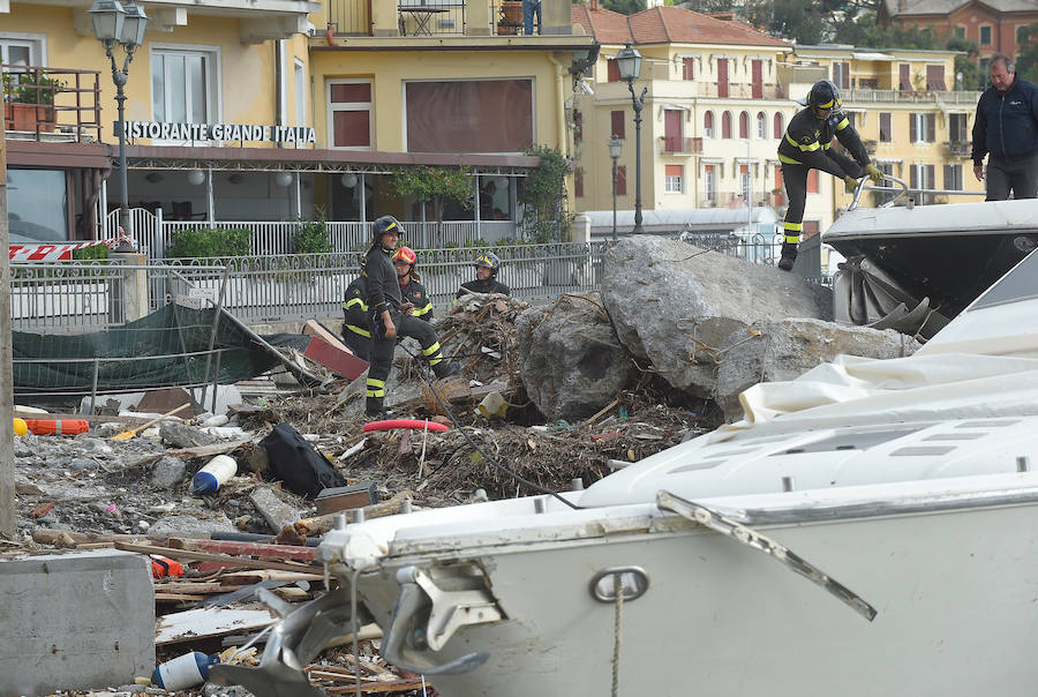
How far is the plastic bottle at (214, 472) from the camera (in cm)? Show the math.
Endpoints: (192, 492), (234, 458)
True span ≈ 35.0 cm
Apparent span = √((234 − 192)² + (492 − 458)²) = 54 px
Focal length ≈ 2620 px
Depth = focal length × true span ÷ apparent span = 2620 × 35.0 ÷ 54 = 1698.1 cm
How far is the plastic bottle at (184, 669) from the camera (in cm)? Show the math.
Endpoints: (151, 679), (217, 663)
True span ≈ 26.1 cm
Apparent span = √((217 − 151)² + (679 − 663)²) = 68 px
Depth = focal length × true span ÷ apparent span = 2620 × 26.1 ÷ 68 = 1005.6 cm
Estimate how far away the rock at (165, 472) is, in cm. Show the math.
Endpoints: (151, 472), (185, 472)
True span ≈ 23.2 cm
Apparent span = 185 − 151 = 34 px
Depth = focal length × true span ÷ apparent span = 2620 × 23.2 ÷ 34 = 1787.8 cm
